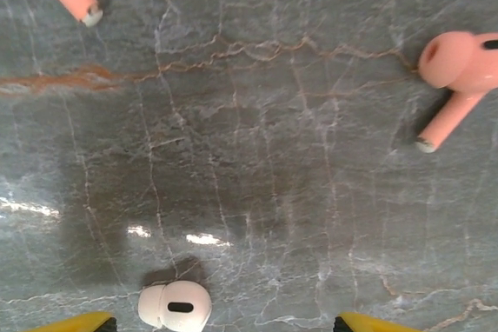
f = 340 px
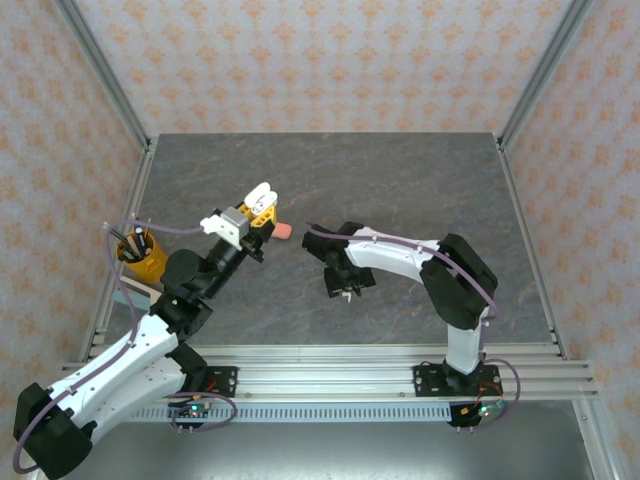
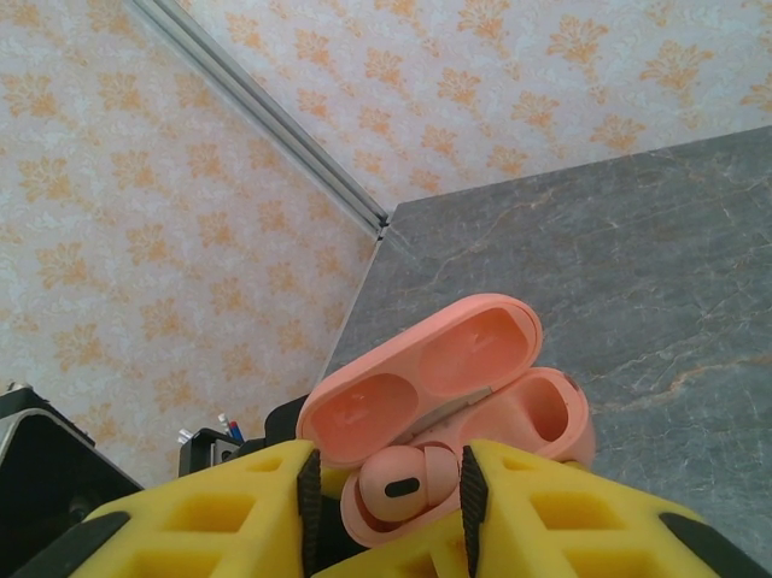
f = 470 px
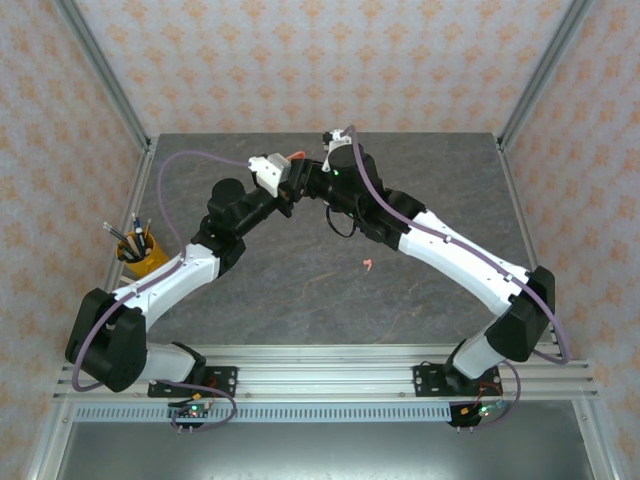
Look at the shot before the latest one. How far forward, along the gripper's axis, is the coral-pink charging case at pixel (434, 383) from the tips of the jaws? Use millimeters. 20
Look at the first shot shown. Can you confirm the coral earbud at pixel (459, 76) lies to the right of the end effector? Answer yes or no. yes
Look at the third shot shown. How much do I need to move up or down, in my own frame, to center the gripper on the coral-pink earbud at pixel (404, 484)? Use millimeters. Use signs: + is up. -11
